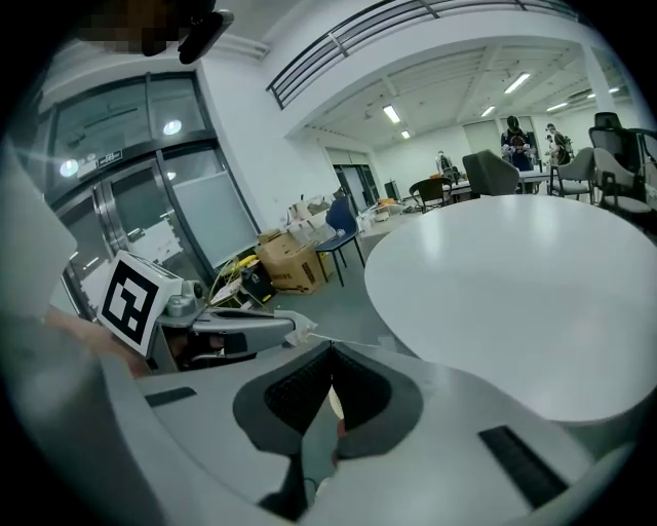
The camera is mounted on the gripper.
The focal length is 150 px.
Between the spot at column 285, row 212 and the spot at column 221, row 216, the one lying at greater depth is the spot at column 285, row 212.
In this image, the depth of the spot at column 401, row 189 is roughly 6.36 metres.
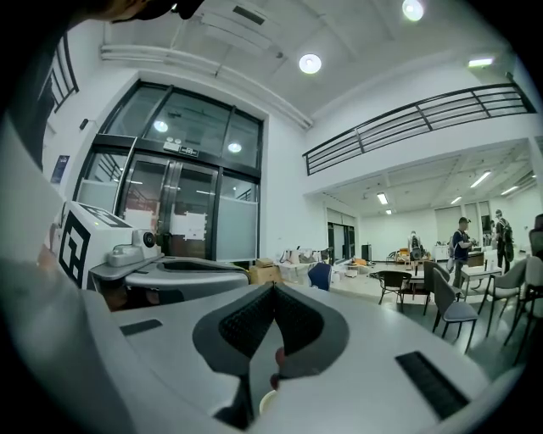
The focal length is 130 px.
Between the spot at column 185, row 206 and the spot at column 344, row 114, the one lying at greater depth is the spot at column 344, row 114.
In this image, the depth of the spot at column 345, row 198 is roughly 4.60 metres.
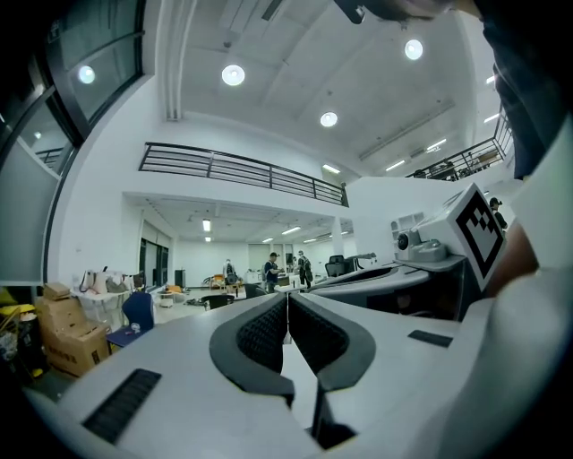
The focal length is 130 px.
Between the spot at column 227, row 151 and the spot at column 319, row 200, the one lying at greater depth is the spot at column 319, row 200.
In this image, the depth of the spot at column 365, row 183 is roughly 4.46 metres.
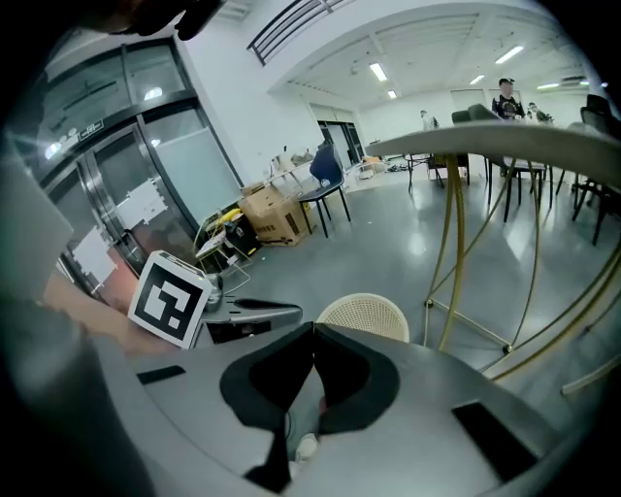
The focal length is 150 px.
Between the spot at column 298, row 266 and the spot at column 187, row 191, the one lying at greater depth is the spot at column 187, row 191.
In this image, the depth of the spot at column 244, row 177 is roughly 2.07 metres.
